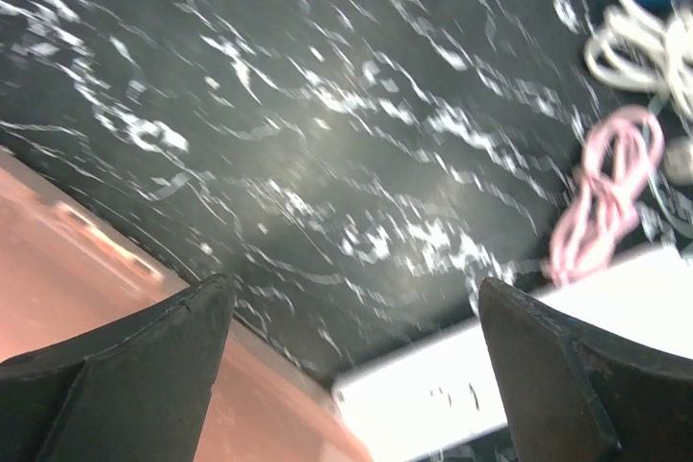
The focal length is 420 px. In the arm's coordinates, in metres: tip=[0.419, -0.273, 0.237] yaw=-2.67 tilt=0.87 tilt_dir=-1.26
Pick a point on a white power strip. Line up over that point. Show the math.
White power strip: at (418, 401)
Going straight down, the gripper lands at: (311, 250)
Error right in the image ≈ 0.083 m
Error up in the image ≈ -0.121 m
Image right, in the arm's axes = (cos(yaw), sin(yaw)) = (cos(-2.67), sin(-2.67)) = (-0.891, -0.454)
Image up, in the arm's axes = (-sin(yaw), cos(yaw)) = (0.454, -0.891)
Move = error right × image right + error up × image up = 0.083 × (-0.891, -0.454) + (-0.121) × (0.454, -0.891) = (-0.129, 0.070) m
New position = tip + move = (0.419, -0.273) + (-0.129, 0.070) = (0.290, -0.203) m
Distance to move = √((-0.129)² + 0.070²) = 0.147 m
Lined up before moving (within 0.02 m)? 0.147 ≥ 0.02, so no
